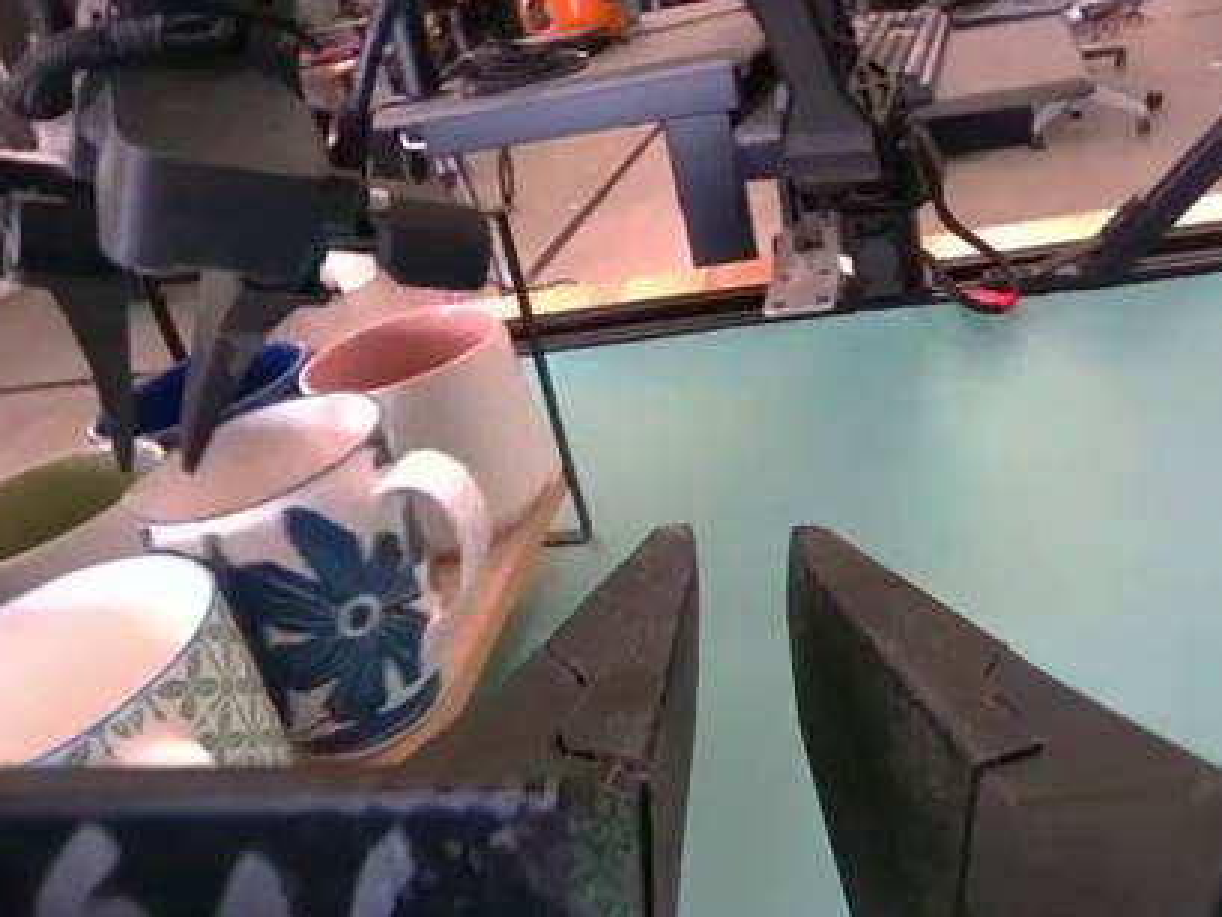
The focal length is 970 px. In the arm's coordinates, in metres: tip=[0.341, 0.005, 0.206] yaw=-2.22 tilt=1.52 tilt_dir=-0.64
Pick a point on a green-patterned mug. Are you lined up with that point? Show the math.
Green-patterned mug: at (97, 676)
Where the gripper would land, going straight down: below the image
Offset right in the image ≈ -0.159 m
Offset up in the image ≈ 0.092 m
Image right, in the arm's axes = (cos(yaw), sin(yaw)) = (cos(-2.22), sin(-2.22)) = (-0.605, -0.797)
Image up, in the arm's axes = (-sin(yaw), cos(yaw)) = (0.797, -0.605)
Move = offset right × image right + offset up × image up = -0.159 × (-0.605, -0.797) + 0.092 × (0.797, -0.605) = (0.170, 0.071) m
New position = tip + move = (0.341, 0.005) + (0.170, 0.071) = (0.511, 0.076) m
Distance to move = √(0.170² + 0.071²) = 0.184 m
Lined up (within 0.02 m)? 0.184 ≥ 0.02, so no
